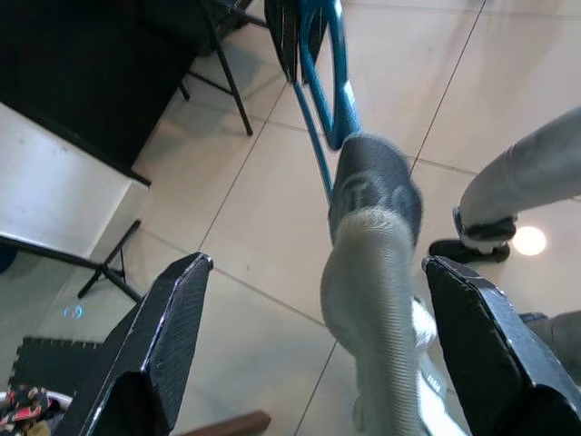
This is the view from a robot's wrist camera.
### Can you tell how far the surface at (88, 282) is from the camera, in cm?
119.9 centimetres

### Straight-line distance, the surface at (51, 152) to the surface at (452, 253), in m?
1.113 metres

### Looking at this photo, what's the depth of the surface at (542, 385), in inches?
2.5 inches

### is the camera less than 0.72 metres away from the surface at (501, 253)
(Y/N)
N

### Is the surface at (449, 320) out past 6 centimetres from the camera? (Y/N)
Y

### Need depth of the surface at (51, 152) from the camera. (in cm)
102.2 centimetres

